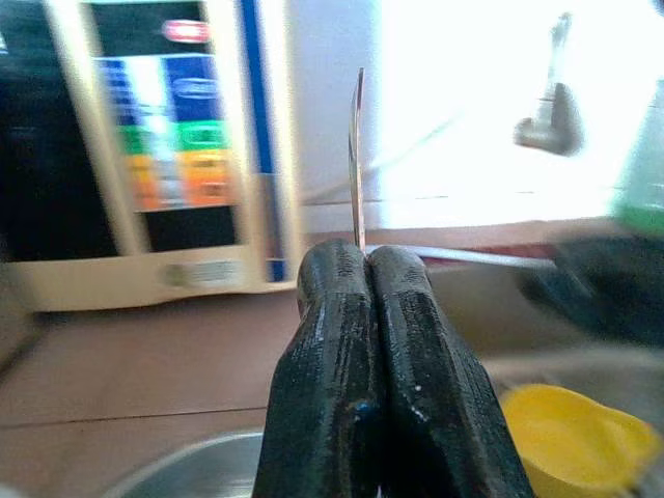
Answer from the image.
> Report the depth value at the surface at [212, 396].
26.5 cm
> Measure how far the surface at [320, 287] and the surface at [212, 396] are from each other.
22.0 cm
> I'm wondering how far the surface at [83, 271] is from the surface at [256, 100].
17.9 cm
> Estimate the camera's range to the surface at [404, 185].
48.3 cm
